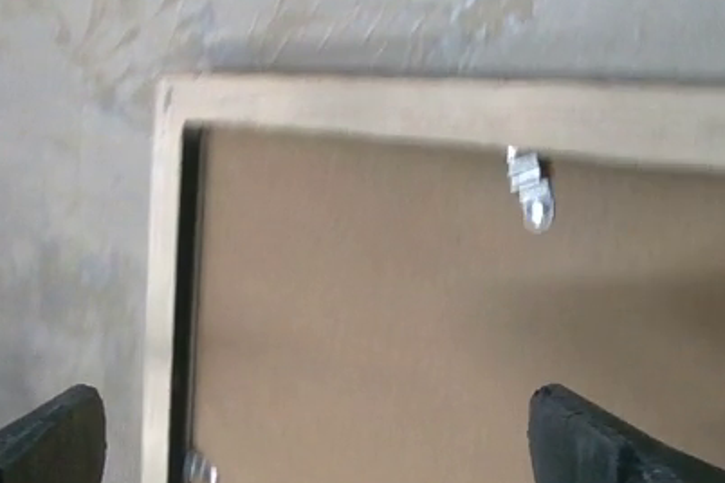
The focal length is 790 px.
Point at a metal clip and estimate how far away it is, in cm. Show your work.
Pixel: (525, 164)
Edges: (521, 151), (541, 231)
Apparent size = √((541 − 521)² + (231 − 151)²) = 82 px
Real size ≈ 2.0 cm
Depth = focal length × real size / apparent size = 790 × 2.0 / 82 = 19.3 cm
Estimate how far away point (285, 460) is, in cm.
25.5
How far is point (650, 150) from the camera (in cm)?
15.7
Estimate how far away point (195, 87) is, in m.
0.241
